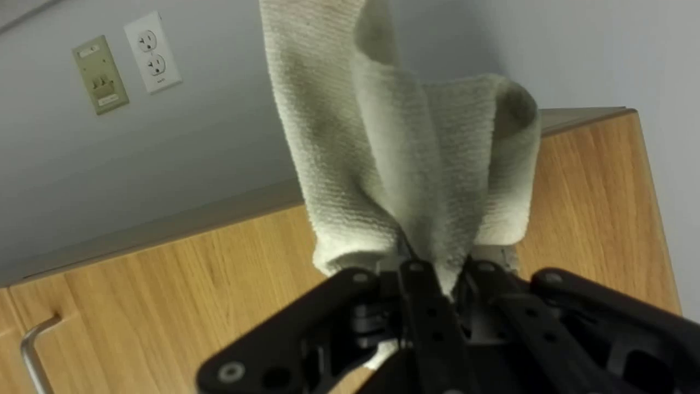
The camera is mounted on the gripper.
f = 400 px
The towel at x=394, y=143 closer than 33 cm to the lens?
yes

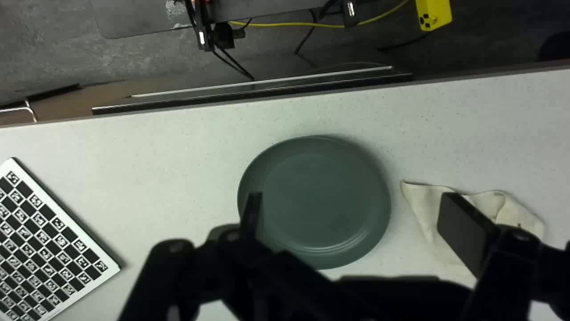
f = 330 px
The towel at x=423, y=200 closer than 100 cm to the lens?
yes

